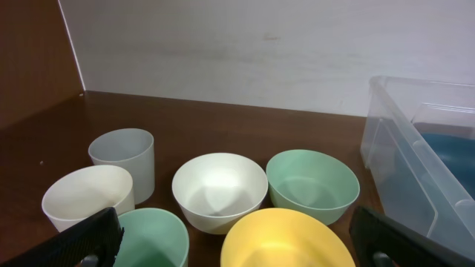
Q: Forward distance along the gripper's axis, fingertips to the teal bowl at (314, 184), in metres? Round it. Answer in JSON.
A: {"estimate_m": 0.22}
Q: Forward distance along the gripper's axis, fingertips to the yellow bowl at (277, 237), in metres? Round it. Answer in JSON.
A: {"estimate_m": 0.12}
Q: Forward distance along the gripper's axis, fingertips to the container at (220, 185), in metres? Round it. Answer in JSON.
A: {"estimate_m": 0.21}
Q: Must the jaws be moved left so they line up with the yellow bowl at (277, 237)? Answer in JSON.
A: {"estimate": false}
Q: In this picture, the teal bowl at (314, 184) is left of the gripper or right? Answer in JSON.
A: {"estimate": "right"}
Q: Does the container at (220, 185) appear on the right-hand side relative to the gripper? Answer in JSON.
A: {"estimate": false}
